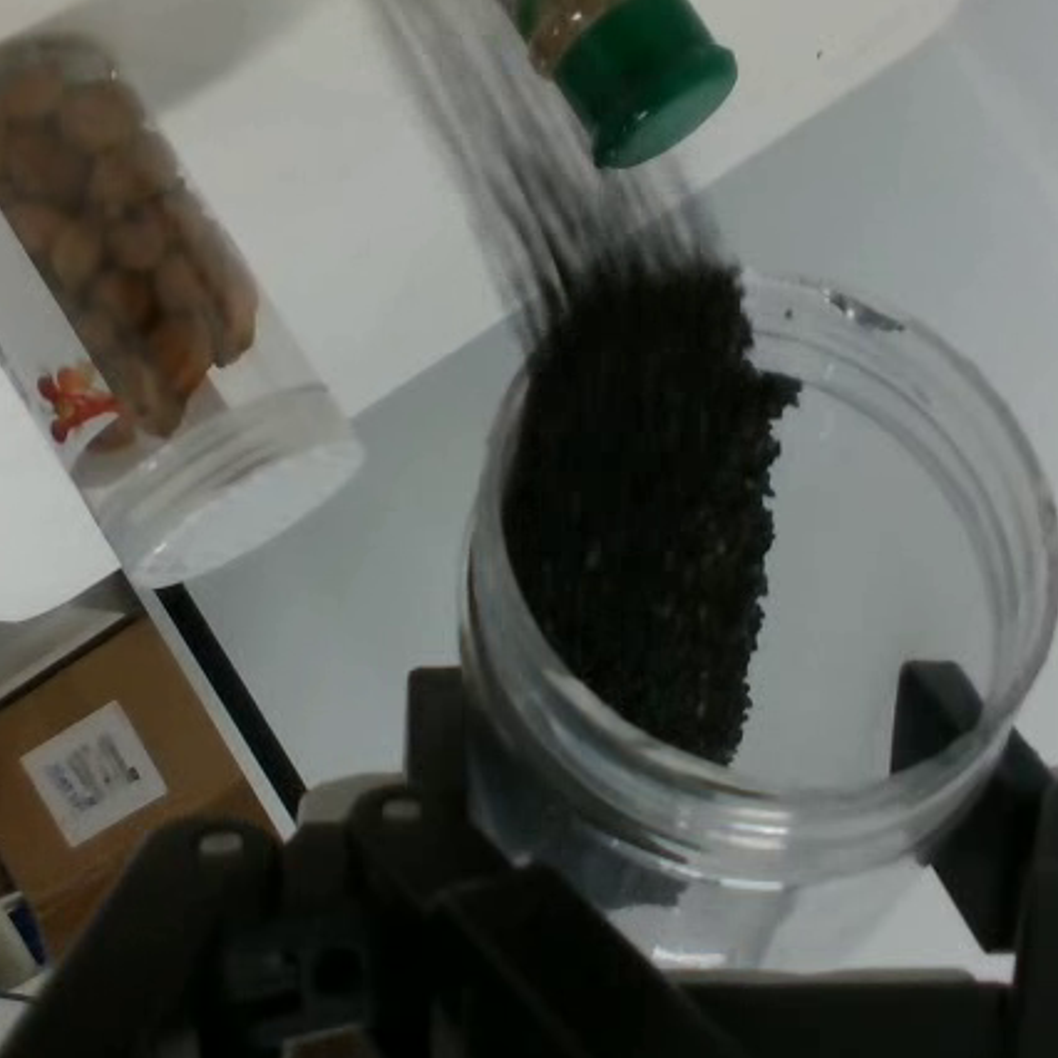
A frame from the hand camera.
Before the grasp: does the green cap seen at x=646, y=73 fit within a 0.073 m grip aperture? Yes.
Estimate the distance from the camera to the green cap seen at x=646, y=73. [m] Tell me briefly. 0.320 m or so.
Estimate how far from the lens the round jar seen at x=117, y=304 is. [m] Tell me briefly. Maybe 0.340 m.
